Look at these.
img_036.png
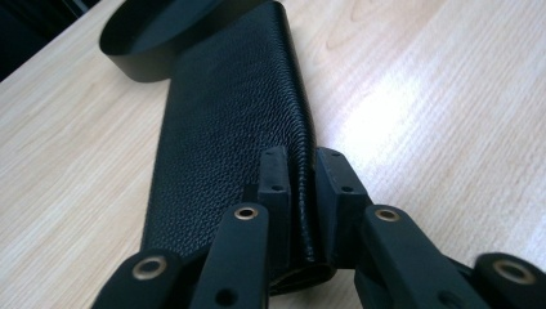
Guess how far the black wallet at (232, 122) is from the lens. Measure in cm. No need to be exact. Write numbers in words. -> fifteen centimetres
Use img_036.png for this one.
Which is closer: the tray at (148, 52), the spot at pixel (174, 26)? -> the tray at (148, 52)
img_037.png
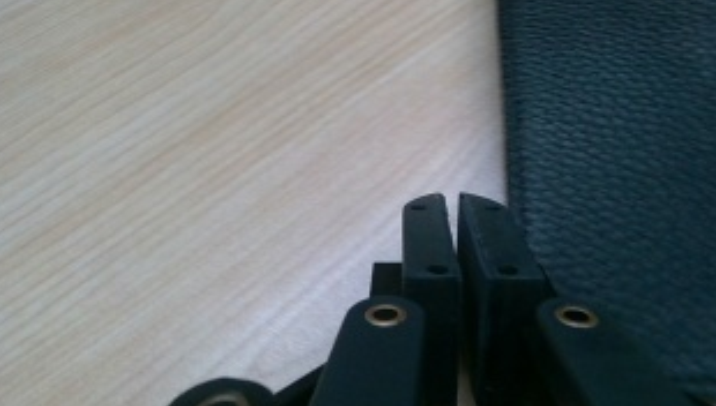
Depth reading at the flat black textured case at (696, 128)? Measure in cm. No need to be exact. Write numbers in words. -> ten centimetres
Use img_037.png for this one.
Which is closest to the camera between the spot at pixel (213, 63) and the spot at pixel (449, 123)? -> the spot at pixel (449, 123)
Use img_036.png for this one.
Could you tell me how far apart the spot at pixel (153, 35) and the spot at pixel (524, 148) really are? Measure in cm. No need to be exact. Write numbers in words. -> thirty-three centimetres
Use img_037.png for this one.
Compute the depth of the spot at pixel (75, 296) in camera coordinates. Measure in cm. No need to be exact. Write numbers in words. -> fourteen centimetres
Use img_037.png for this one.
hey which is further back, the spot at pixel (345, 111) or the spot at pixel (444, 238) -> the spot at pixel (345, 111)
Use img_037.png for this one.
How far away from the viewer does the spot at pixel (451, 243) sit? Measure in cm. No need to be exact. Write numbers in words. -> eight centimetres
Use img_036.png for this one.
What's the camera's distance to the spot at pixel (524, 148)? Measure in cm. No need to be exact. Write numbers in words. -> eleven centimetres
